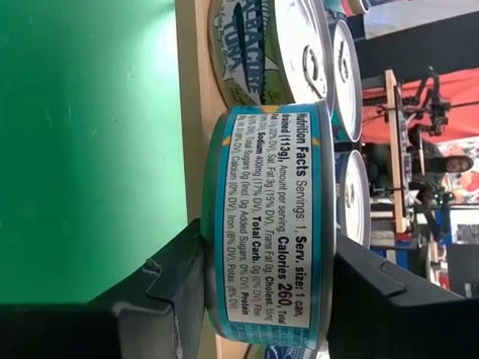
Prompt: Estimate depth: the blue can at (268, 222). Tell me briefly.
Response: Estimated at 81 mm.

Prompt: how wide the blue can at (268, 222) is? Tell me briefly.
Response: roughly 33 mm

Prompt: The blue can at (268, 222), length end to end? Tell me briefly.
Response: 68 mm, roughly.

